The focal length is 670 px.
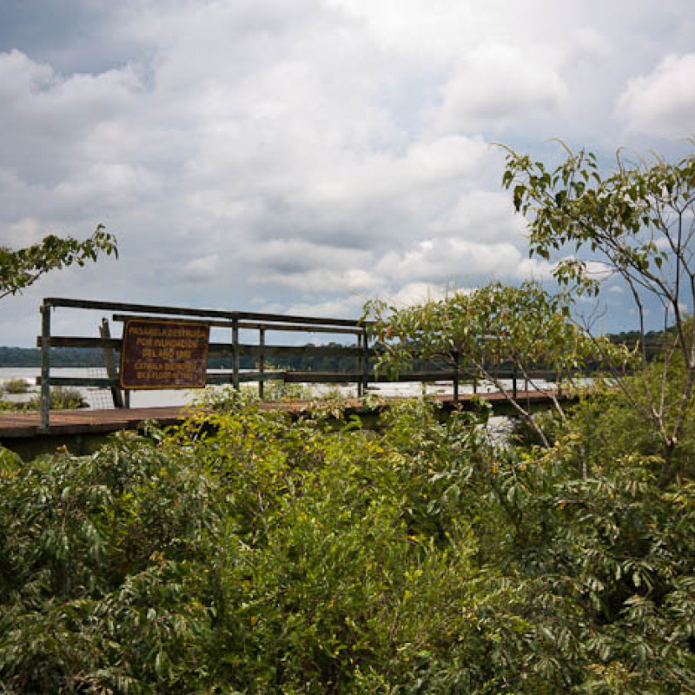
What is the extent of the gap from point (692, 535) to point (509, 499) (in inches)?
42.9

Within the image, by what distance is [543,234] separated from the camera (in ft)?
19.4

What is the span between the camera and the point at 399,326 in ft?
24.6

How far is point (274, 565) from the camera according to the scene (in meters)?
2.99

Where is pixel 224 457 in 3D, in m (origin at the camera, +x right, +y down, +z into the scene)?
(-0.82, 0.74, 4.52)

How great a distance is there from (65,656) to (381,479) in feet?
7.86

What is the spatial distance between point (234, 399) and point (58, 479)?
7.58 feet

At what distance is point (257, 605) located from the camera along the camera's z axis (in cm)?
296

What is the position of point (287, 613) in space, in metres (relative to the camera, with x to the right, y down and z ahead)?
(-0.27, 1.18, 2.98)

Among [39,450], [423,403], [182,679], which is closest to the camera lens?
[182,679]

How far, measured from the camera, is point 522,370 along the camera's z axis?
289 inches

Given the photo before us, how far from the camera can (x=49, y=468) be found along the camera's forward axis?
317cm

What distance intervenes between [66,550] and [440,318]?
5.42 metres

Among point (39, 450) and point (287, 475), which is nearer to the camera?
point (287, 475)

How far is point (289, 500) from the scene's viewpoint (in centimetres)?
381

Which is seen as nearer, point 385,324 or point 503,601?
point 503,601

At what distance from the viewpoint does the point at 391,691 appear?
2.66 metres

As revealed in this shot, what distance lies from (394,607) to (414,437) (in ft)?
5.23

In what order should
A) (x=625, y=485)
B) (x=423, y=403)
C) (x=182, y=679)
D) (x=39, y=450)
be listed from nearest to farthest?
1. (x=182, y=679)
2. (x=625, y=485)
3. (x=423, y=403)
4. (x=39, y=450)

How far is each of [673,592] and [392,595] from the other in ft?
4.58

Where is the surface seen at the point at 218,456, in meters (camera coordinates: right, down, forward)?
(-0.82, 0.69, 4.27)

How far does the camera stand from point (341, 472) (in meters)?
4.02

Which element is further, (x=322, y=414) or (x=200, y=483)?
(x=322, y=414)
